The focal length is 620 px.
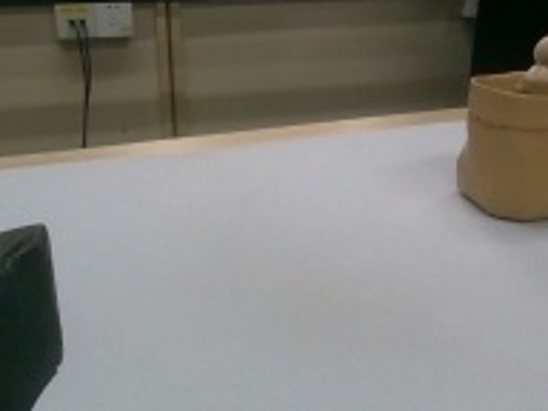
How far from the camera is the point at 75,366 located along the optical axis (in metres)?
0.253

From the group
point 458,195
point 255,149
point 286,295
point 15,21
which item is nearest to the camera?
point 286,295

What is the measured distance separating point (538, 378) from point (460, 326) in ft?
0.135

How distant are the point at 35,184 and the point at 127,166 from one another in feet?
0.209

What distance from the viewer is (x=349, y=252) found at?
341mm

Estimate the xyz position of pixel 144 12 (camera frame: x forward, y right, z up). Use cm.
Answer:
(148.0, -30.8, 45.8)

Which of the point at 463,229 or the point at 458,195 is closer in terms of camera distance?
the point at 463,229

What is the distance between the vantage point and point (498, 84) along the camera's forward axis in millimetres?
391

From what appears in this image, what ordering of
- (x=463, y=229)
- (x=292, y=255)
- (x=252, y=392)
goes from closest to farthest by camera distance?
1. (x=252, y=392)
2. (x=292, y=255)
3. (x=463, y=229)

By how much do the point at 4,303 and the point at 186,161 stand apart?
0.391m

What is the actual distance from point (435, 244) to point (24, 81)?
1.323m

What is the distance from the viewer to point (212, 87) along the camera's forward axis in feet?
5.288

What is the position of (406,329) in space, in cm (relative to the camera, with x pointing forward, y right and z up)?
(27.5, 5.9, -5.5)

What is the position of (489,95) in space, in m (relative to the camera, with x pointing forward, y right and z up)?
(0.360, 0.126, 0.064)

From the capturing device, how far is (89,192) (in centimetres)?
41.0

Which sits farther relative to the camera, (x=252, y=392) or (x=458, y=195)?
(x=458, y=195)

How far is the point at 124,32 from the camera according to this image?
147.0cm

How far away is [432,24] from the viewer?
1.734 meters

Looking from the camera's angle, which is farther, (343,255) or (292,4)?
(292,4)

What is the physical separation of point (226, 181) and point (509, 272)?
19.6cm

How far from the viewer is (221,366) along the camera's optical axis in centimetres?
25.2

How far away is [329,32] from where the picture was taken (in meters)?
1.650

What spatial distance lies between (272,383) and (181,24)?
4.575ft
